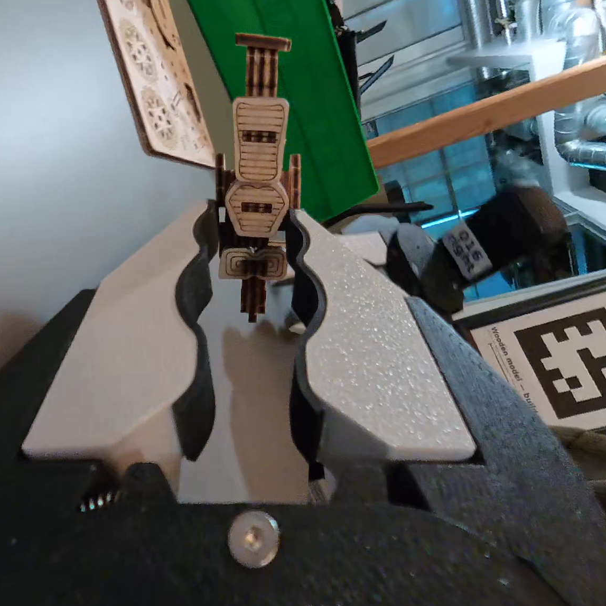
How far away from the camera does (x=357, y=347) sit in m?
0.084

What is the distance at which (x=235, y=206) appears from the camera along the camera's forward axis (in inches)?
4.86

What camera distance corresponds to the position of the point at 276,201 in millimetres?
124

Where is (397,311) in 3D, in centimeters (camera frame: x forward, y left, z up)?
(9.3, -1.9, -0.1)

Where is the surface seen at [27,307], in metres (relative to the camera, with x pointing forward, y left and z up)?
(0.108, 0.074, -0.001)

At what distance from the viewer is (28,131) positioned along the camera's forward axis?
0.393 ft

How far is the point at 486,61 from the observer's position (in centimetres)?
457.6

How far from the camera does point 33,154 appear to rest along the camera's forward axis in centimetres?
12.0

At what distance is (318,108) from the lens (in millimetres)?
362

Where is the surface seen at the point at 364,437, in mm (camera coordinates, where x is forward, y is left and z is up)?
(71, -9, -20)

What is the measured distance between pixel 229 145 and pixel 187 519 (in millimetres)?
315

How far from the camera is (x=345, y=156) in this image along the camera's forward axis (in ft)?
1.279

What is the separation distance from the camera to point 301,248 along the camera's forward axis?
0.394 feet
